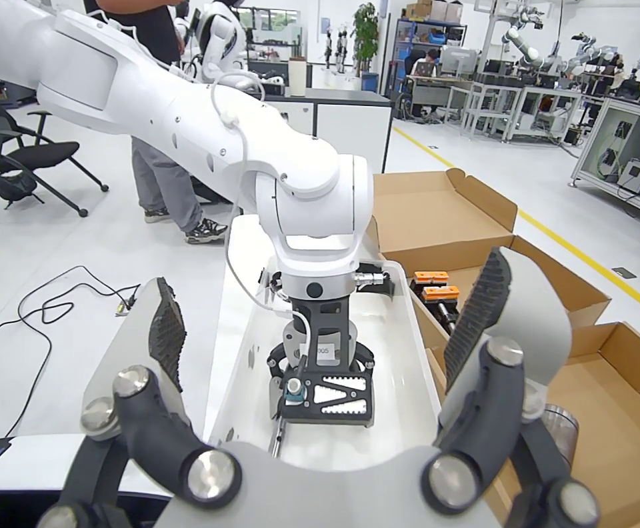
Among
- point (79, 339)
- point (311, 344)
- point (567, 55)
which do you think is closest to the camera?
point (311, 344)

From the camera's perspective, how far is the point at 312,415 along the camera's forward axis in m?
0.33

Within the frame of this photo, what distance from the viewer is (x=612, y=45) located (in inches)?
170.76

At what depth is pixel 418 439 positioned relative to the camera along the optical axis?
0.34m

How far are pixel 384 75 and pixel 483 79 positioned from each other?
4.677 ft

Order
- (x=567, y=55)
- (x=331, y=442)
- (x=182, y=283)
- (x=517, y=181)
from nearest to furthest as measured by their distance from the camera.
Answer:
(x=331, y=442) < (x=182, y=283) < (x=517, y=181) < (x=567, y=55)

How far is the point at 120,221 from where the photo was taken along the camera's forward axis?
84.65 inches

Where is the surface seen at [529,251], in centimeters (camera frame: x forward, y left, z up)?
(59.4, -40.4, 2.5)

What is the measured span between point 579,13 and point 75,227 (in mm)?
7323

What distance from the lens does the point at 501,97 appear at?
420.7 cm

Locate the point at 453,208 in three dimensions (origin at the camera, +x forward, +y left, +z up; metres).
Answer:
(0.698, -0.294, 0.124)

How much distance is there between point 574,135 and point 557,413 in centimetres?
591.4

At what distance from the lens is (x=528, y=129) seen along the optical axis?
4348 millimetres

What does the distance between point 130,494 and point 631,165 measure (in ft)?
13.12

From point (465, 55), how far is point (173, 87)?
198.36 inches

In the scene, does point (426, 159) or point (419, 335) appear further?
point (426, 159)

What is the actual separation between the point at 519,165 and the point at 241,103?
4134 millimetres

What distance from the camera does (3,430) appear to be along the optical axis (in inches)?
40.43

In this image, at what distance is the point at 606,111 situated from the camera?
2756 mm

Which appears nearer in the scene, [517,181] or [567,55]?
[517,181]

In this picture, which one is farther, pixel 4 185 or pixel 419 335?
pixel 4 185

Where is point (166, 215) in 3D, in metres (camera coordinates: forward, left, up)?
(2.174, 1.030, 0.324)

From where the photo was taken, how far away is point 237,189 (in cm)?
30.3
